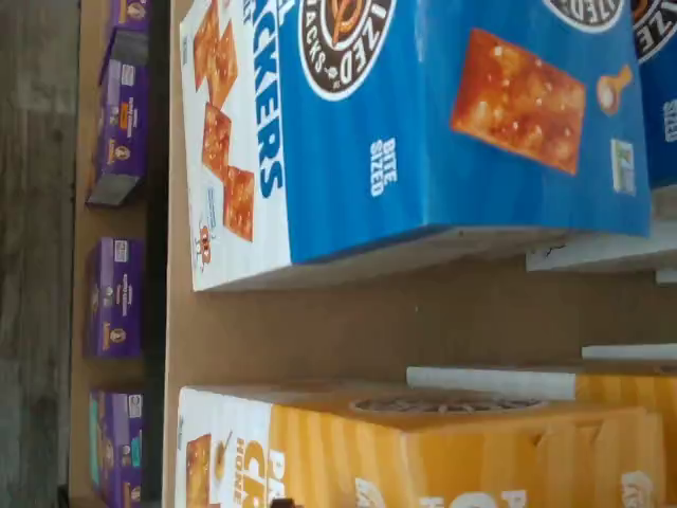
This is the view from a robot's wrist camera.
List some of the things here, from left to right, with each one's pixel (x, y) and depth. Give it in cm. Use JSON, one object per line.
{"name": "purple box", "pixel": [114, 267], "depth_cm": 73.8}
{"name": "purple box", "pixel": [115, 418], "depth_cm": 72.2}
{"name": "purple box", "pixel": [120, 156], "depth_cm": 75.7}
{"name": "purple box", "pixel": [126, 33], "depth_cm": 79.1}
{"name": "yellow cracker box", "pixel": [322, 446], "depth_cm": 16.1}
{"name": "blue cracker box", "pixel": [373, 135], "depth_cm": 16.0}
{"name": "yellow cracker box", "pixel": [651, 385], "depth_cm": 22.5}

